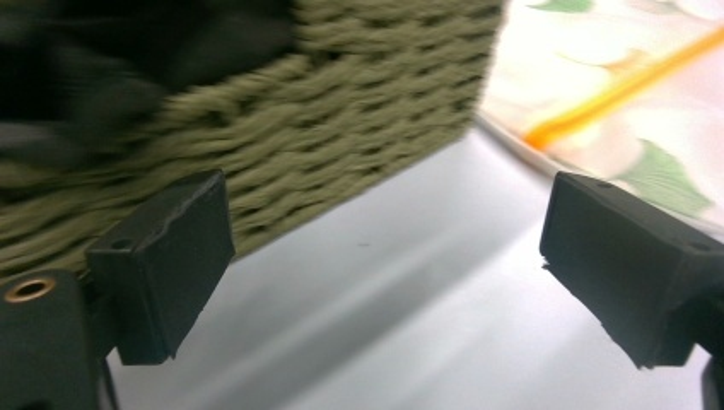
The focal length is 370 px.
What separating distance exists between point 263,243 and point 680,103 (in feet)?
0.85

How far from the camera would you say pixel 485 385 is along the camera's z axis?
123 mm

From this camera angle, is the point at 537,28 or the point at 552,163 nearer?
the point at 552,163

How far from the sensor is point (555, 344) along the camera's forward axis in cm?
13.3

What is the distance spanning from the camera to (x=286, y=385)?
0.12 metres

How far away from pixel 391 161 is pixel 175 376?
0.12 m

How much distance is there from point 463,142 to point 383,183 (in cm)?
5.4

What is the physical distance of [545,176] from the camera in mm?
186

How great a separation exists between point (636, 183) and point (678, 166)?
3.2 cm

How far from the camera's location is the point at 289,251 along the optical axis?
152mm

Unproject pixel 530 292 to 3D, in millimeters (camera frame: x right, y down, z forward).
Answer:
(66, 34, 144)

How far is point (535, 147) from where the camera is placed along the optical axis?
196 mm

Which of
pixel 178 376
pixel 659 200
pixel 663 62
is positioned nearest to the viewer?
pixel 178 376

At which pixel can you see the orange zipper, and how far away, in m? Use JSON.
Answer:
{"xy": [617, 89], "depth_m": 0.229}

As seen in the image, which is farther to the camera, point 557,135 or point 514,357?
point 557,135

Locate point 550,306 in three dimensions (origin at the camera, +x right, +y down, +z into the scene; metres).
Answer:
(0.072, 0.039, 0.141)

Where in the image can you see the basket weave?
(342, 111)

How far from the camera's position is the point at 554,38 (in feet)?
0.92

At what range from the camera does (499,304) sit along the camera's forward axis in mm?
141
